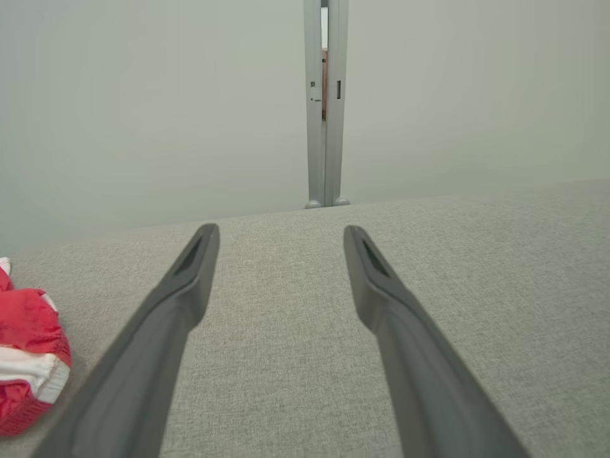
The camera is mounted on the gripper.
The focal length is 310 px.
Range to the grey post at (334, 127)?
67.1 centimetres

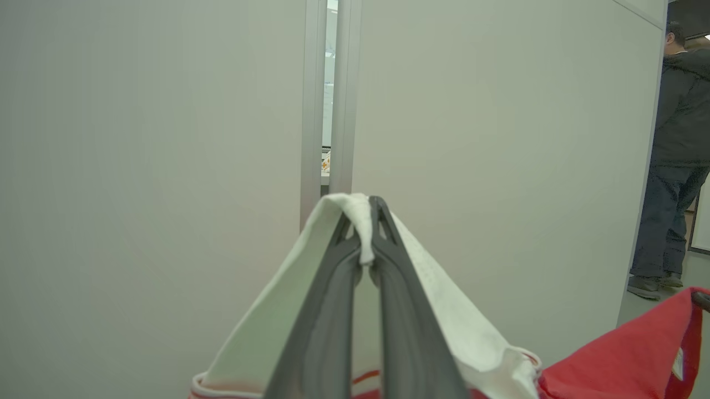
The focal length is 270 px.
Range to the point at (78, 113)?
32.6 centimetres

